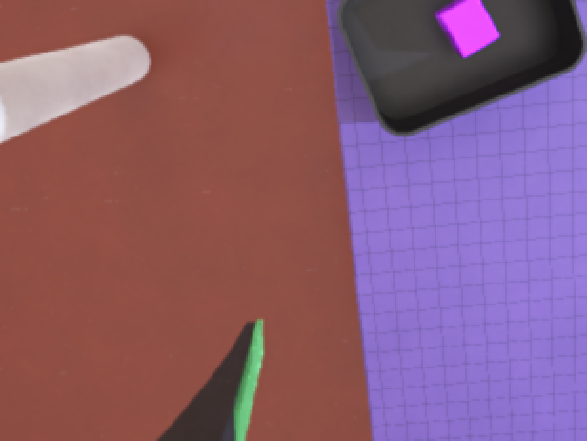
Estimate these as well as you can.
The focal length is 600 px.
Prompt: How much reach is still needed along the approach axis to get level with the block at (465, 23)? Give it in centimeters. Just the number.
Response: 28.9

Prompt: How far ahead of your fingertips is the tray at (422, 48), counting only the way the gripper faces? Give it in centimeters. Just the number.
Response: 32.1

